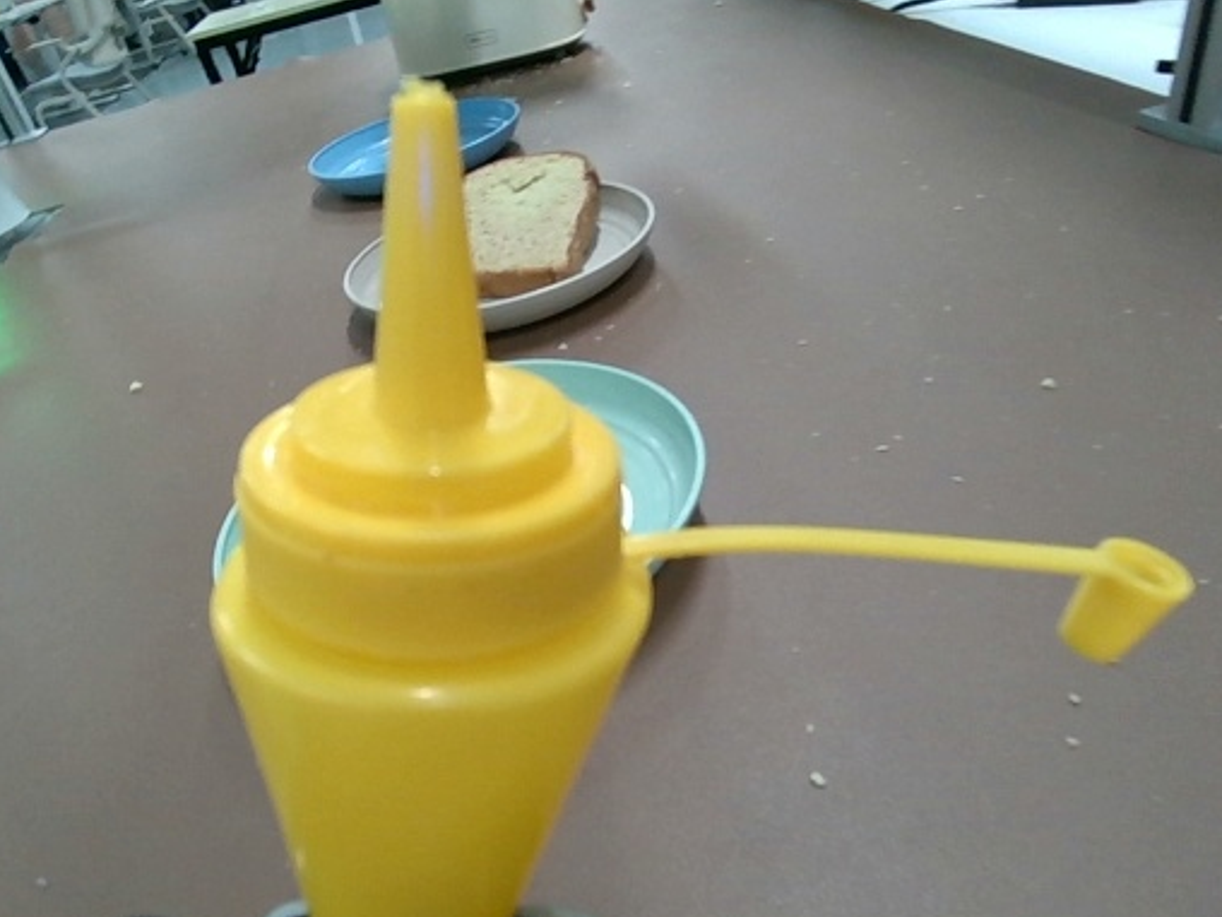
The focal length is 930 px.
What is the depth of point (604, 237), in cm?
59.6
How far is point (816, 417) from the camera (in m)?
0.401
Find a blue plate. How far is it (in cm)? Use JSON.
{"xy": [362, 174], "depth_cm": 78.6}
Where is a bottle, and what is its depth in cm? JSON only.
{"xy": [431, 600], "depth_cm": 7.8}
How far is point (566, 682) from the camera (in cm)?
8.4
